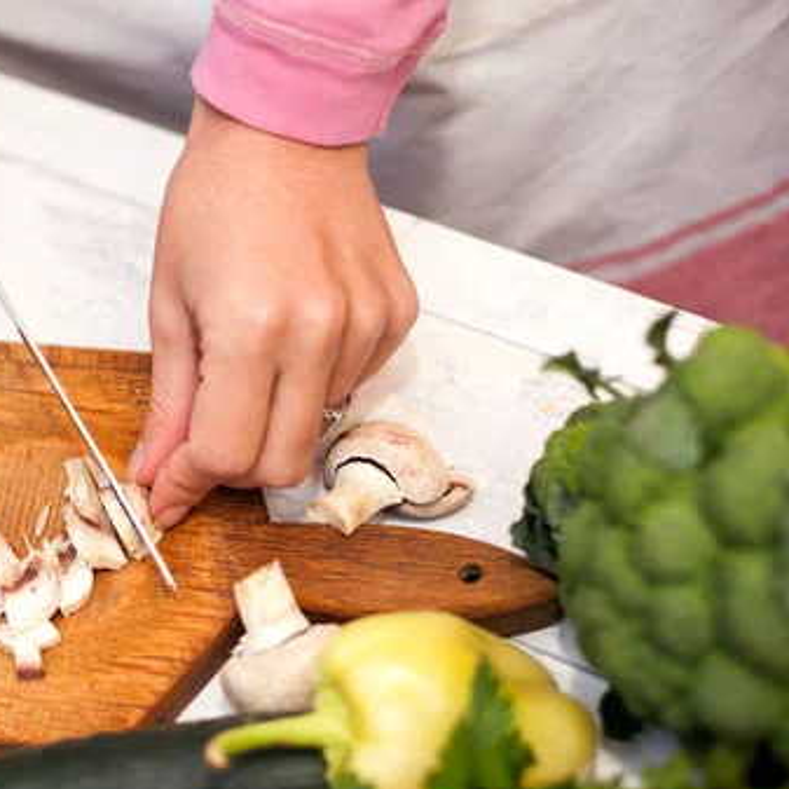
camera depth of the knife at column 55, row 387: 71.4 centimeters
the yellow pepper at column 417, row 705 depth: 57.4 centimeters
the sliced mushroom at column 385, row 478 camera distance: 67.8 centimeters
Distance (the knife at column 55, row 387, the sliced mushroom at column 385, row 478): 12.6 centimeters
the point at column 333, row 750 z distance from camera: 58.1 centimeters
